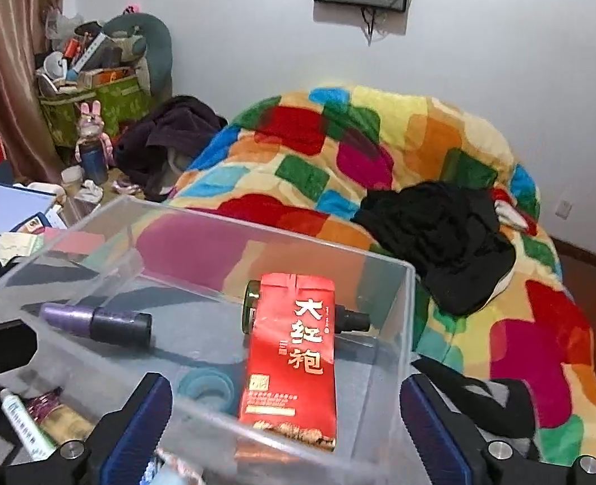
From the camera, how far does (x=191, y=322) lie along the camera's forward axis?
0.266m

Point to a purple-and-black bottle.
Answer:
(97, 322)

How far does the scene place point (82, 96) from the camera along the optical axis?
1357 mm

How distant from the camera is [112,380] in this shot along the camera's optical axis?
0.448 ft

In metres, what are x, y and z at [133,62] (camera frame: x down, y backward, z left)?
(-0.973, -1.495, 0.833)

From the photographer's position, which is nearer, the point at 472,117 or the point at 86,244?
the point at 86,244

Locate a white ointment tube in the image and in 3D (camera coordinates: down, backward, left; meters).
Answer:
[27,426], at (0.109, -0.145, 0.172)

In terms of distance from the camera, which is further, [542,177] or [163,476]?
[542,177]

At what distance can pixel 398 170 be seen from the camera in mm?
773

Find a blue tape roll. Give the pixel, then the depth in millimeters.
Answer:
(206, 386), 211 millimeters

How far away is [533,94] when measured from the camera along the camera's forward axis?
49.09 inches

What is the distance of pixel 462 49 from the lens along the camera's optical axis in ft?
4.150

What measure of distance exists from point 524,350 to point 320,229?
0.341 metres

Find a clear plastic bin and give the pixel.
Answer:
(406, 322)

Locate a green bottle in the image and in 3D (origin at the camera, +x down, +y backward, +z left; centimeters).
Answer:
(252, 302), at (4.3, -24.6, 3.3)

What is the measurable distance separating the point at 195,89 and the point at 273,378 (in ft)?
6.107

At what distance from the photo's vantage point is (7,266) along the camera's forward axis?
0.291 metres

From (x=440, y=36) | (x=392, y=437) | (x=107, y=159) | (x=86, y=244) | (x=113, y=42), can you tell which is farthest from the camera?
(x=113, y=42)

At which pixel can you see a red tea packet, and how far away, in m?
[293, 361], 0.203 m

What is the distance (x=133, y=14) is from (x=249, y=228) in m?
1.909

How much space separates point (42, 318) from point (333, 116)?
2.377ft

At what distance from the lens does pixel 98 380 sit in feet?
0.477

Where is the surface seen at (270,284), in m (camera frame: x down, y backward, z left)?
(0.030, -0.247, 0.019)
